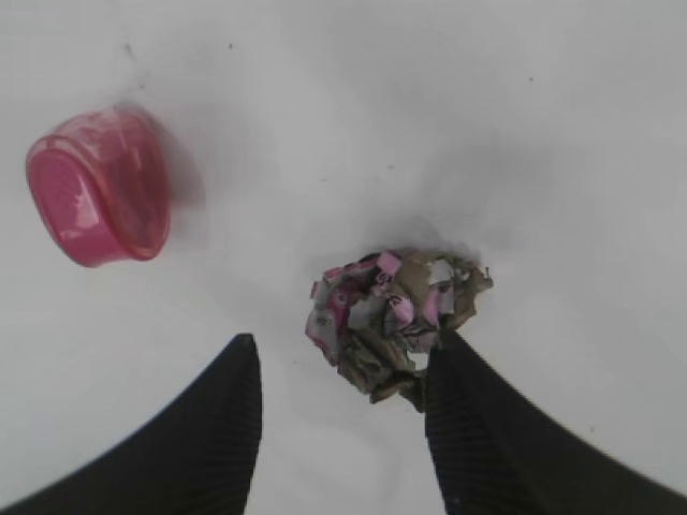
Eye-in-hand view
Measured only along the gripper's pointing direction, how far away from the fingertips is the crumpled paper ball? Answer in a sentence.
Counting only the direction the gripper points, the crumpled paper ball is ahead of the jaw tips by 2.8 cm.
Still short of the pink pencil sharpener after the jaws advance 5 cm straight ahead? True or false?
False.
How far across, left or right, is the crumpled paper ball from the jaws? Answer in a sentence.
The lateral shift required before the jaws line up with the crumpled paper ball is 1.5 cm right.
